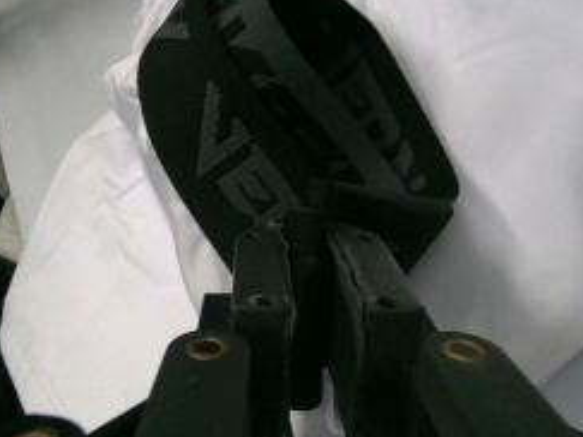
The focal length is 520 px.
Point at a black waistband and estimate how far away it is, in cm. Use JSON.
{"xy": [289, 123], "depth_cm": 13.7}
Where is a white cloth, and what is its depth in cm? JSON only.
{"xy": [574, 49], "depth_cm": 13.9}
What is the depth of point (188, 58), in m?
0.144
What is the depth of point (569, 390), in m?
0.113
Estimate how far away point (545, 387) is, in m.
0.115
